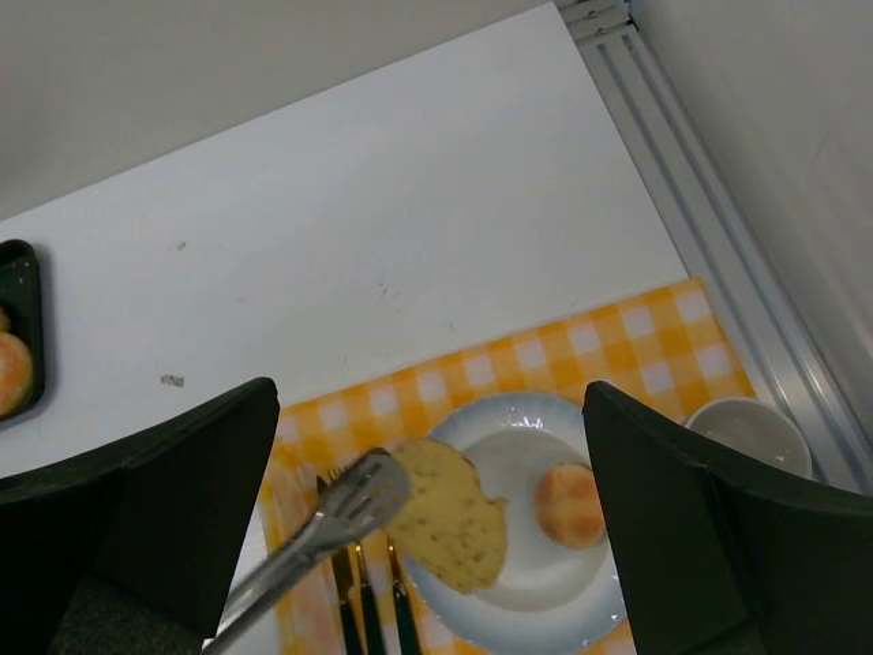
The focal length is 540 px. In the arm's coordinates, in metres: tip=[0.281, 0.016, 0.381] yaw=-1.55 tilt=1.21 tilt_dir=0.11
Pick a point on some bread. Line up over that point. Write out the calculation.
Bread: pixel (568, 511)
Going straight down, the gripper lands at: (537, 472)
Error right in the picture ≈ 0.026 m
Error up in the picture ≈ -0.032 m
Picture right, in the arm's axes = (cos(yaw), sin(yaw)) = (cos(-1.55), sin(-1.55)) = (0.021, -1.000)
Picture up, in the arm's axes = (-sin(yaw), cos(yaw)) = (1.000, 0.021)
Move = error right · picture right + error up · picture up = 0.026 · (0.021, -1.000) + (-0.032) · (1.000, 0.021) = (-0.031, -0.027) m
Goal = tip + move = (0.281, 0.016) + (-0.031, -0.027) = (0.250, -0.011) m
Distance to move = √((-0.031)² + (-0.027)²) = 0.041 m
Lined up already (within 0.02 m)? 0.041 ≥ 0.02, so no
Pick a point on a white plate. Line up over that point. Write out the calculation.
White plate: pixel (553, 603)
Going straight down, the gripper lands at: (537, 472)
Error right in the picture ≈ 0.009 m
Error up in the picture ≈ -0.102 m
Picture right, in the arm's axes = (cos(yaw), sin(yaw)) = (cos(-1.55), sin(-1.55)) = (0.021, -1.000)
Picture up, in the arm's axes = (-sin(yaw), cos(yaw)) = (1.000, 0.021)
Move = error right · picture right + error up · picture up = 0.009 · (0.021, -1.000) + (-0.102) · (1.000, 0.021) = (-0.102, -0.011) m
Goal = tip + move = (0.281, 0.016) + (-0.102, -0.011) = (0.179, 0.005) m
Distance to move = √((-0.102)² + (-0.011)²) = 0.103 m
Lined up already (within 0.02 m)? 0.103 ≥ 0.02, so no
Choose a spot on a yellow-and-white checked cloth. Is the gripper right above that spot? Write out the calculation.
Yellow-and-white checked cloth: pixel (656, 344)
Going straight down, the gripper lands at: (537, 472)
Error right in the picture ≈ 0.112 m
Error up in the picture ≈ 0.110 m
Picture right, in the arm's axes = (cos(yaw), sin(yaw)) = (cos(-1.55), sin(-1.55)) = (0.021, -1.000)
Picture up, in the arm's axes = (-sin(yaw), cos(yaw)) = (1.000, 0.021)
Move = error right · picture right + error up · picture up = 0.112 · (0.021, -1.000) + 0.110 · (1.000, 0.021) = (0.112, -0.110) m
Goal = tip + move = (0.281, 0.016) + (0.112, -0.110) = (0.393, -0.094) m
Distance to move = √(0.112² + (-0.110)²) = 0.157 m
Lined up (within 0.02 m)? 0.157 ≥ 0.02, so no
